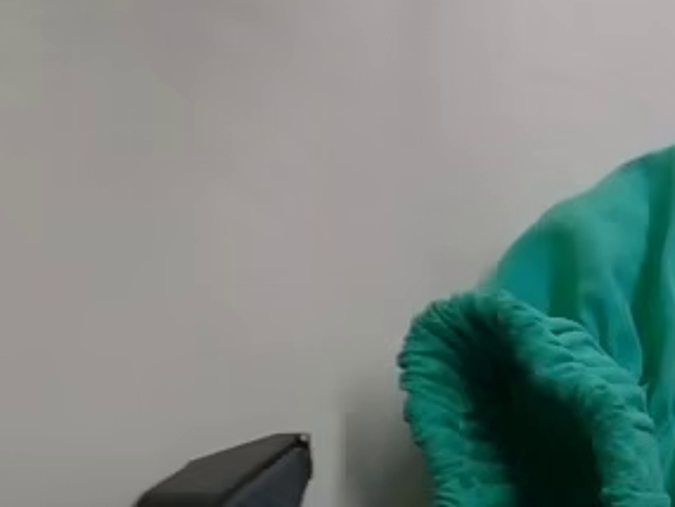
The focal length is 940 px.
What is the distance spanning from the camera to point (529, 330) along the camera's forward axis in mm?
100

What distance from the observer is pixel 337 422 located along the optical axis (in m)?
0.115

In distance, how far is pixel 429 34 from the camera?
0.585 ft

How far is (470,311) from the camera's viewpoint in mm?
102

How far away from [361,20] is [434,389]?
87mm

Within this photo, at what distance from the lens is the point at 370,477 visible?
0.114 metres

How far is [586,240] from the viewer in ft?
0.428

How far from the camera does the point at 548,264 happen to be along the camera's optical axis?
5.06 inches

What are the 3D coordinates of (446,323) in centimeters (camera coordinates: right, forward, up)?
(1.2, 10.3, -0.8)

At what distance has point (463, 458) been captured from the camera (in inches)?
3.95

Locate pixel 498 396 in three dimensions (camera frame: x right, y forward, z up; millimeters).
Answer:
(18, 103, -16)

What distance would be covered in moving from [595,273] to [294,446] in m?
0.056

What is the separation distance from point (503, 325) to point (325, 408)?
27 millimetres

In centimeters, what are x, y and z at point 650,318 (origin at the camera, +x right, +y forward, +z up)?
(4.7, 13.7, -1.0)

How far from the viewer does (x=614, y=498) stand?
0.310 feet
